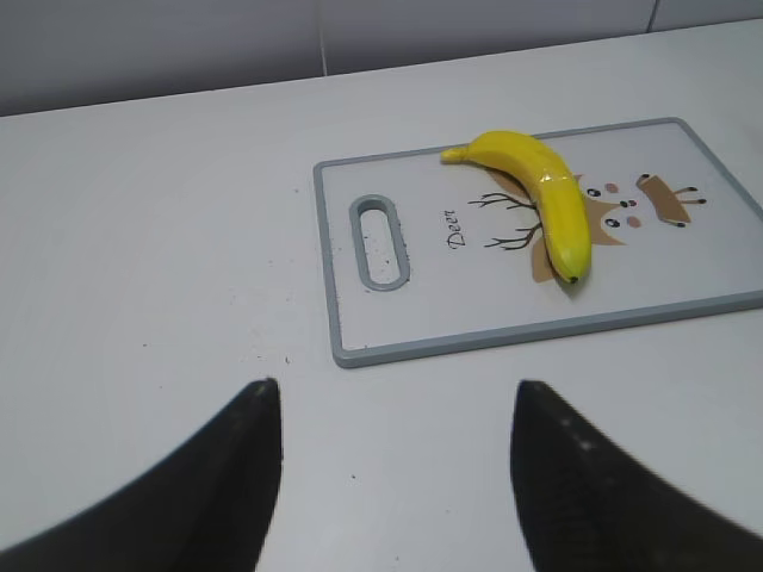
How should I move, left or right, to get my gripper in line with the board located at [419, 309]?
Right.

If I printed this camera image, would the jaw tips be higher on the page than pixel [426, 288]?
No.

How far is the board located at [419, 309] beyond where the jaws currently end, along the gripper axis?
Still 30.1 centimeters.

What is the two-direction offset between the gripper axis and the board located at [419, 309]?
It's 2.1 centimeters to the right and 11.0 centimeters down.

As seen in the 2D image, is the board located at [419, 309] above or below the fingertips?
The board located at [419, 309] appears above the fingertips in the 2D image.

